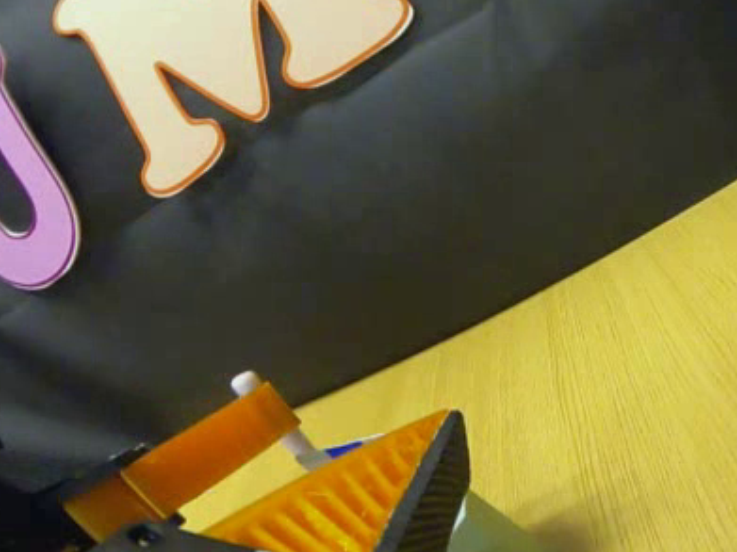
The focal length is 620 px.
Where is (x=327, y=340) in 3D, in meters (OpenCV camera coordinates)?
(-0.050, 0.082, 0.690)

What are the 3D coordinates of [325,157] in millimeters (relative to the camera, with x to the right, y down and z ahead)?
(-47, -131, 606)

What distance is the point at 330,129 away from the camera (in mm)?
593

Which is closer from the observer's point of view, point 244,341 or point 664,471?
point 664,471

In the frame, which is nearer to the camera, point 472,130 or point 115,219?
point 472,130

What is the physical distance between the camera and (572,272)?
0.611 m

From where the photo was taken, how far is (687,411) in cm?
31.6

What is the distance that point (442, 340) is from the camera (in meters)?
0.666

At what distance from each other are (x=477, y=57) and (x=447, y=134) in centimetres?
9.0

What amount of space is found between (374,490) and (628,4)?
55.5 centimetres

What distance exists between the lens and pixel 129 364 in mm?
760

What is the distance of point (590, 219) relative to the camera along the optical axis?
58.3 cm

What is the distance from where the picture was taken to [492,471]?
1.301 feet

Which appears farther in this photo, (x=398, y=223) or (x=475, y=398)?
(x=398, y=223)

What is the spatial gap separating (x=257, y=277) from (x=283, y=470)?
0.762ft

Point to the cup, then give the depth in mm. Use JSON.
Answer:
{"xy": [504, 551], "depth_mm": 250}

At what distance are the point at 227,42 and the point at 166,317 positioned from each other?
36.3 cm

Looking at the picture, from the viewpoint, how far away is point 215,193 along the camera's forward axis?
64.3 cm
